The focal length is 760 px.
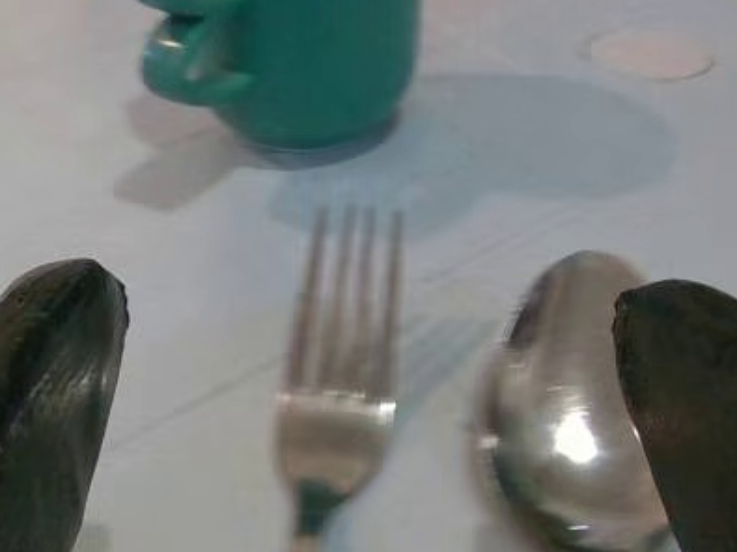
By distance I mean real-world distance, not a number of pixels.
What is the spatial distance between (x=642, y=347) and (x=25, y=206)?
0.597 feet

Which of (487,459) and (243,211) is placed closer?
(487,459)

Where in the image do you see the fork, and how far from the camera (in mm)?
[329, 418], 153 mm

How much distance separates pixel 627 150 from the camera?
0.235 m

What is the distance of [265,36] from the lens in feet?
0.643

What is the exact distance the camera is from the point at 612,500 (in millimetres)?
129

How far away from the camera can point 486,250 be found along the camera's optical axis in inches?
7.75

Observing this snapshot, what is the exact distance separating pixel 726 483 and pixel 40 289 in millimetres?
75

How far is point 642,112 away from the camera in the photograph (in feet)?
0.834

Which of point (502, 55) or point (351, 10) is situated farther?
point (502, 55)

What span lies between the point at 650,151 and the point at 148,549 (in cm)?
18.1

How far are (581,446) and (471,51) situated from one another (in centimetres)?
19.9

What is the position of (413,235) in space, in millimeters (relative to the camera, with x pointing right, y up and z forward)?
(11, 11, 202)

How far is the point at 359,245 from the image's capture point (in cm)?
19.9

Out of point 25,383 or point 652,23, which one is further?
point 652,23

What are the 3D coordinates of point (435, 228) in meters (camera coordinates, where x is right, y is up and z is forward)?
(0.017, 0.013, 0.204)

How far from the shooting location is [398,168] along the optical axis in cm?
22.9

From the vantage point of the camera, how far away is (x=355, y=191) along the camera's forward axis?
0.220 m
